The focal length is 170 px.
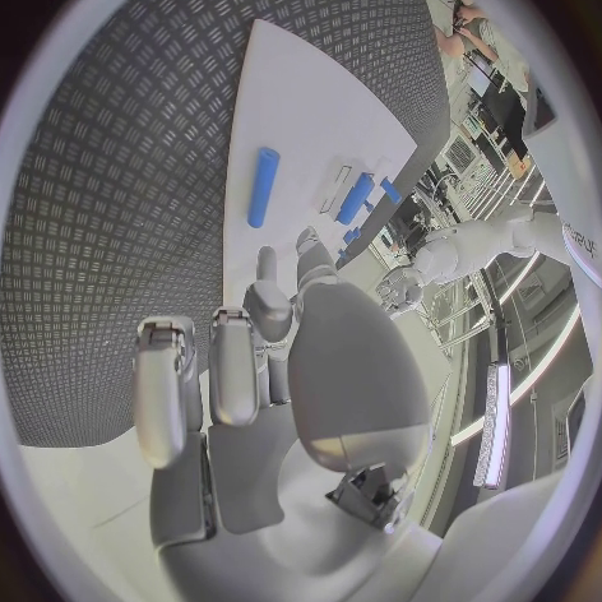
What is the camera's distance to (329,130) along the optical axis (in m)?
0.124

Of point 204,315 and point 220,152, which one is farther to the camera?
point 204,315

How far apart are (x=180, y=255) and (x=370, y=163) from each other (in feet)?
0.832

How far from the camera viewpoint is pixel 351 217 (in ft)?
0.735

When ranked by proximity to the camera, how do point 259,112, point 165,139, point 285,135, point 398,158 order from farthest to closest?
point 398,158
point 285,135
point 259,112
point 165,139

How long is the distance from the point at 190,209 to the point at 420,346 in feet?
4.640

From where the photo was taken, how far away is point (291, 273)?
31.8 cm

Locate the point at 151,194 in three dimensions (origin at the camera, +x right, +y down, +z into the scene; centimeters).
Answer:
(-8.7, -5.0, 6.9)

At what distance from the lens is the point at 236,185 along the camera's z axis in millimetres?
111

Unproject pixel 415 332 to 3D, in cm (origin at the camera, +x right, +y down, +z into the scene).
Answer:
(84.2, 18.3, 110.1)

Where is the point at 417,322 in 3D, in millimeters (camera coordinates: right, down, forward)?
(868, 124, 1107)

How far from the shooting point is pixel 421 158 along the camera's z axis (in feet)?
1.153

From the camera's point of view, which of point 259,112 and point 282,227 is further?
point 282,227

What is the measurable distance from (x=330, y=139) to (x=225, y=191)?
104 mm

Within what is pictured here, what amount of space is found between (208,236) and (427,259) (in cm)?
46.9

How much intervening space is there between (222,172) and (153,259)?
0.241ft

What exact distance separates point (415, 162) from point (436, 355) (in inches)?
47.63

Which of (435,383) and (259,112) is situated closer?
(259,112)

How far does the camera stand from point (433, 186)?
0.582 meters

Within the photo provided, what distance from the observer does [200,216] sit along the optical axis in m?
0.110

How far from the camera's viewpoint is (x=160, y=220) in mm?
85

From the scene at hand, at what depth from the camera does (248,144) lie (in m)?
0.092

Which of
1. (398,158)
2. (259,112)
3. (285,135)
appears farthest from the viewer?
(398,158)
